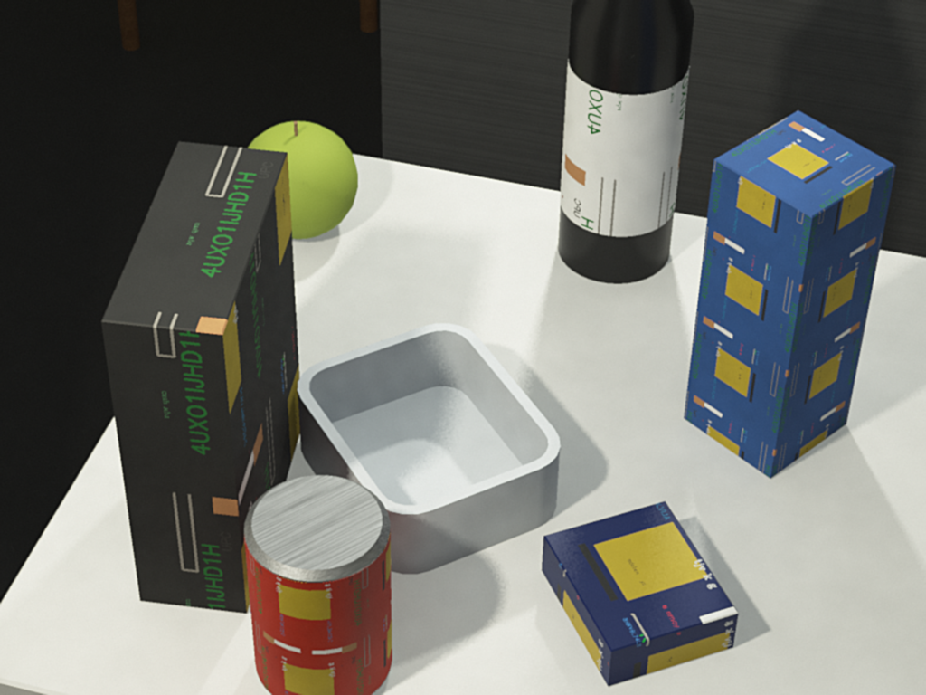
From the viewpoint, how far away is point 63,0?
3.31 meters

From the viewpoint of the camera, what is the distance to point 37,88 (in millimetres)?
3120

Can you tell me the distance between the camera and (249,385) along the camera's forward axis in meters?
1.06

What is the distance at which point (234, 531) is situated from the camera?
1076 mm

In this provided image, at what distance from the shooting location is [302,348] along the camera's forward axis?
1286mm

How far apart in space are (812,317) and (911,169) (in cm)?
54.7

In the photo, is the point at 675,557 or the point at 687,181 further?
the point at 687,181

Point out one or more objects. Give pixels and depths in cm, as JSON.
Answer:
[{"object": "box", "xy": [785, 290], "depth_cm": 111.6}]

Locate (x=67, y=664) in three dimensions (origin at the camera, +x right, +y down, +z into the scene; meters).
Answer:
(-0.214, 0.171, 1.091)

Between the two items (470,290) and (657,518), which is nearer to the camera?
(657,518)

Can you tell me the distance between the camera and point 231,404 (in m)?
1.02

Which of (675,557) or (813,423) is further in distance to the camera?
(813,423)

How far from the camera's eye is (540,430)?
3.823 ft

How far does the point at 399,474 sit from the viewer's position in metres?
1.20

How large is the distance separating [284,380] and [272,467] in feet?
0.17

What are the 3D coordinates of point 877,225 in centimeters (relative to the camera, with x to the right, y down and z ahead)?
(23.2, -6.8, 113.2)

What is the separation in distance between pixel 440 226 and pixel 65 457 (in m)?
1.25

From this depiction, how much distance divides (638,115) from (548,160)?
0.49m
